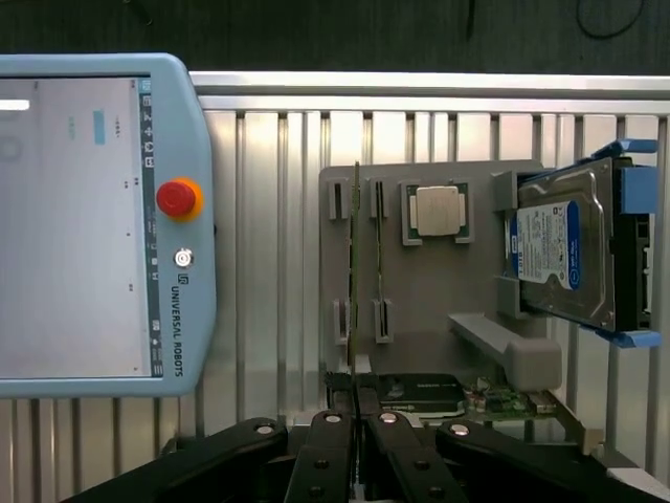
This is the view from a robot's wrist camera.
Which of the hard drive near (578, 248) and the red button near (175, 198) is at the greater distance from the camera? the red button
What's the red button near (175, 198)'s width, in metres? 0.030 m
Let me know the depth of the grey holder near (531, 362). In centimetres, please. 24.7 cm
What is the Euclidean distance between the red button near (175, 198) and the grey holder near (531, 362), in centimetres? 28.2 cm
